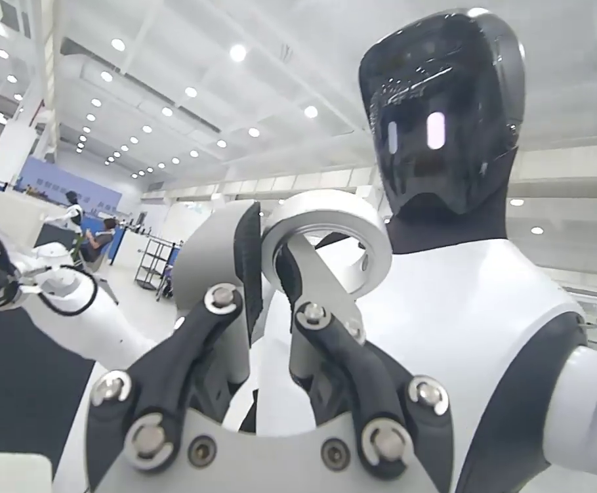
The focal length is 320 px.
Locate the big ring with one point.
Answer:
(323, 236)

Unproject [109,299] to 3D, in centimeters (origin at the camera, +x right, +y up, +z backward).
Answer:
(-33.4, -9.4, -52.3)

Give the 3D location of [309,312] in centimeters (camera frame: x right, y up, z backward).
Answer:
(0.3, -1.8, -9.0)

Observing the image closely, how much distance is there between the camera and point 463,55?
0.31m

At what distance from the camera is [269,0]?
12.580 ft

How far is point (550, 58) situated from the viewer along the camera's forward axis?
3.48m

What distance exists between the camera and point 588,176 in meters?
4.28

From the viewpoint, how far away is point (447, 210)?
0.37 metres

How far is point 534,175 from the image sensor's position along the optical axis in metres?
4.76

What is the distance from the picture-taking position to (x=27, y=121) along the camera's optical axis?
573.8cm

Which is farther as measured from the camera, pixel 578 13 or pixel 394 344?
pixel 578 13

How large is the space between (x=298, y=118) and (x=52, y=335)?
605.8cm

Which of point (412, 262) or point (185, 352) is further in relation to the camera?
point (412, 262)

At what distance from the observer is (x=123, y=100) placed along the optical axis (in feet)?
21.07

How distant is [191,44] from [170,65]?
0.89 m

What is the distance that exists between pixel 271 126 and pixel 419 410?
681.6 centimetres

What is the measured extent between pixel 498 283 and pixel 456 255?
0.152 ft

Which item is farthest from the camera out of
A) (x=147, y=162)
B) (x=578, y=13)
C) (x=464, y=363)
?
(x=147, y=162)
